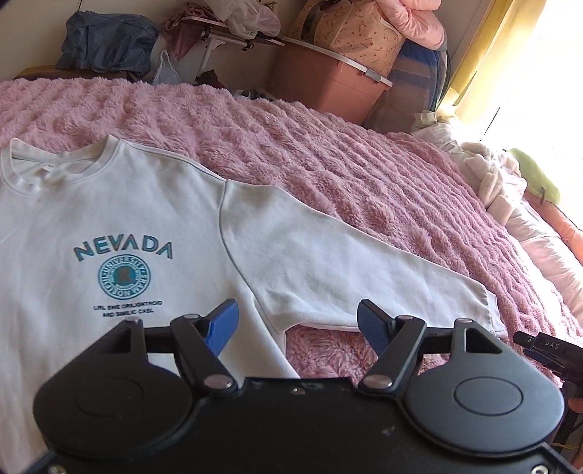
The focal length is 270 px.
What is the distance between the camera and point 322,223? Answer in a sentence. It's about 0.350 metres away.
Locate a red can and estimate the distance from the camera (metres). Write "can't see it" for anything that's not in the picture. can't see it
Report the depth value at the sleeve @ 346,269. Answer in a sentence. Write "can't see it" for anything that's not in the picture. I'd estimate 0.305 metres.
